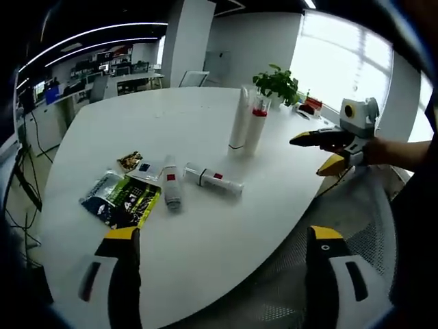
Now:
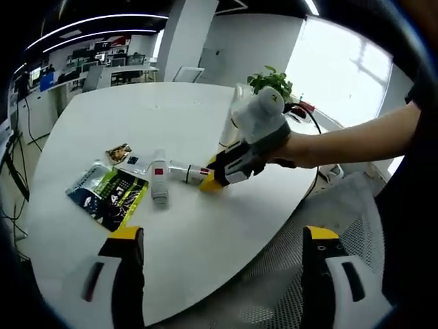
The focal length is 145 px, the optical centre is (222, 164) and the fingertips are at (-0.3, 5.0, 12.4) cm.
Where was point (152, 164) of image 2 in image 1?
[163, 170]
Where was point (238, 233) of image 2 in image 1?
[253, 234]
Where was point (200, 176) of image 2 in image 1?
[213, 180]
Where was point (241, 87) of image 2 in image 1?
[247, 88]
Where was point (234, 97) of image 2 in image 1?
[240, 99]
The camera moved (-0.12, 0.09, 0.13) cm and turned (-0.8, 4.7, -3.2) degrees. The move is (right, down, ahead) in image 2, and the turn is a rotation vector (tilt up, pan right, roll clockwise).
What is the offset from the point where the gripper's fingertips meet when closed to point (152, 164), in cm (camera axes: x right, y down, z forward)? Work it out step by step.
Same point in image 1: (163, 170)
Lens distortion: small
With the camera's turn undone = (163, 170) rotated by (0.8, -4.7, 3.2) degrees = (148, 164)
Shift in x = 148 - 152 = -4 px, too small to triangulate
Estimated depth ≈ 25.6 cm
Right of the camera ≈ -13.5 cm
Down from the camera ≈ 0.2 cm
From the fingertips = (right, down, depth) - fingertips = (-13.5, 0.2, 25.6) - (-0.3, 5.0, 12.4) = (-13.2, -4.8, 13.2) cm
Is that point where the fingertips would close? no
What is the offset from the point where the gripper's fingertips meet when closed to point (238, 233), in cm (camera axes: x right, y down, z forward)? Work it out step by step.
Same point in image 1: (253, 234)
Lens distortion: small
With the camera's turn undone = (253, 234) rotated by (0.8, -4.7, 3.2) degrees = (237, 232)
Shift in x = 237 - 238 = -1 px, too small to triangulate
Estimated depth ≈ 22.5 cm
Right of the camera ≈ 2.7 cm
Down from the camera ≈ 11.7 cm
From the fingertips = (right, down, depth) - fingertips = (2.7, 11.7, 22.5) - (-0.3, 5.0, 12.4) = (3.0, 6.7, 10.1) cm
Is that point where the fingertips would close? no
